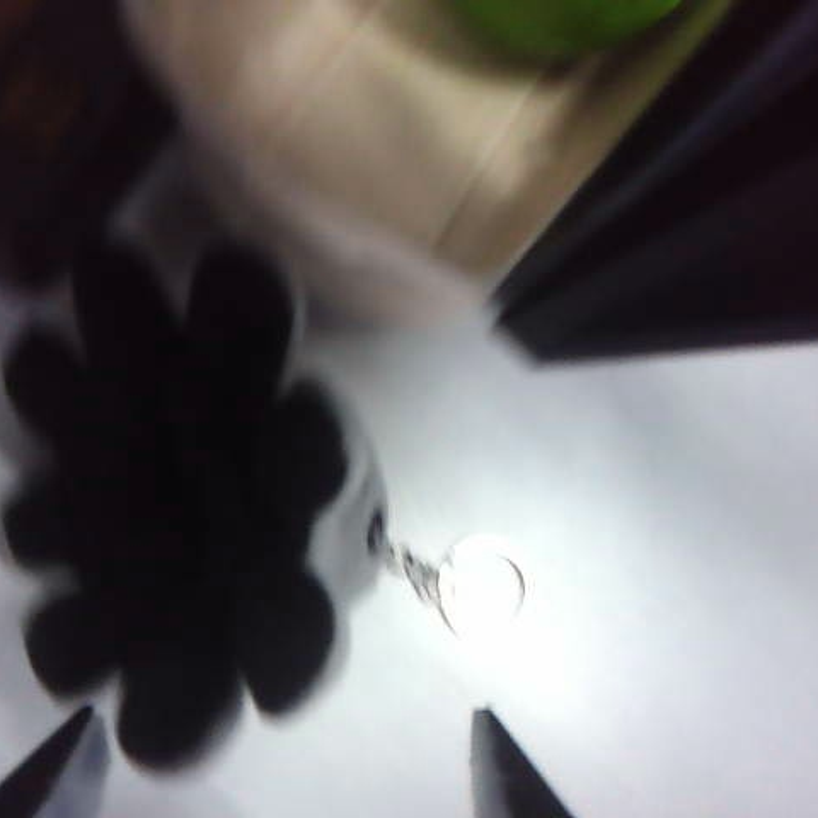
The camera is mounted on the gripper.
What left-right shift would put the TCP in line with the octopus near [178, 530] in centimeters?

2.3 left

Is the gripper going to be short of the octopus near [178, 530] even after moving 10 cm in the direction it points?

nope

